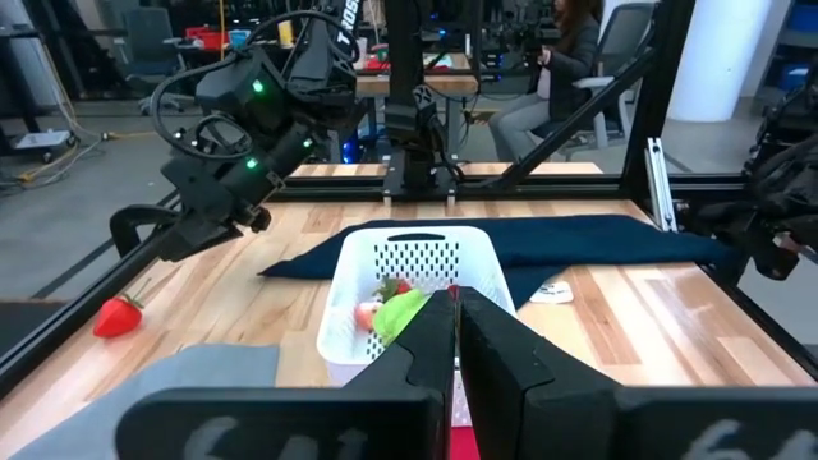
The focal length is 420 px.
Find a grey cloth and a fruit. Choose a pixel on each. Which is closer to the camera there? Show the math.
Grey cloth: pixel (208, 366), depth ~ 37.8 cm
Fruit: pixel (118, 318), depth ~ 41.6 cm
Depths: 37.8 < 41.6
Answer: grey cloth
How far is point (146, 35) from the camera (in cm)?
407.0
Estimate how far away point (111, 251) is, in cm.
218.4
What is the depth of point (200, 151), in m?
0.40
